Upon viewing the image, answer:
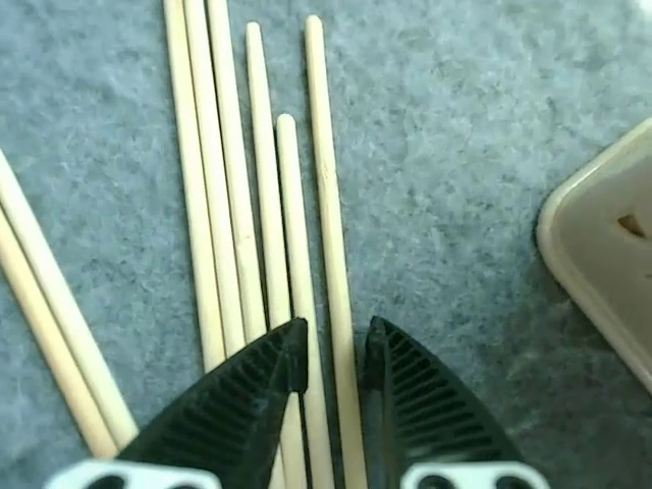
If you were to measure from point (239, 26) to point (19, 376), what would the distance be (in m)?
0.12

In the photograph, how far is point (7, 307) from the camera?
4.79 inches

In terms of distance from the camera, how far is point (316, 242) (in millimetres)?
133

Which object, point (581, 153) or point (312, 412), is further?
point (581, 153)

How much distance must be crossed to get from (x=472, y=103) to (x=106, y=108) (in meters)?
0.11

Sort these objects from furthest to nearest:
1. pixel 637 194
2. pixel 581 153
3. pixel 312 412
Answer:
pixel 581 153 → pixel 312 412 → pixel 637 194

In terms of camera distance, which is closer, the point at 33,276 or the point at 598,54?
the point at 33,276

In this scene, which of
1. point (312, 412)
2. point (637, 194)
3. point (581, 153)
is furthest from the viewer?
point (581, 153)

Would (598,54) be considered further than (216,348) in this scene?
Yes

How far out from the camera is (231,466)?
0.258 ft

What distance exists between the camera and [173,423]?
3.40 inches

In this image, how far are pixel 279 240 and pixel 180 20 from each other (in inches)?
2.82

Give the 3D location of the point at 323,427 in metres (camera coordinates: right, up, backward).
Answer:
(-0.004, -0.048, -0.122)

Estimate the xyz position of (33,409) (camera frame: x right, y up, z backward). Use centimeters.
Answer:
(-7.8, -4.2, -11.7)

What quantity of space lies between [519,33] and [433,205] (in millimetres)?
66

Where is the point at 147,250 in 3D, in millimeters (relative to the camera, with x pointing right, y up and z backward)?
(-53, -1, -128)

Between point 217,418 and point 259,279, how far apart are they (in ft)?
0.15

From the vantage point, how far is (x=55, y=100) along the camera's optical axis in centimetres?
13.3

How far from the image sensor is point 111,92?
0.443 feet

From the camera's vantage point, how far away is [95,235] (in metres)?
0.13

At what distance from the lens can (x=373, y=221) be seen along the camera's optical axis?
0.14 meters

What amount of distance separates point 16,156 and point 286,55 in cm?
8.3

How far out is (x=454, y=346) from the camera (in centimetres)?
13.0
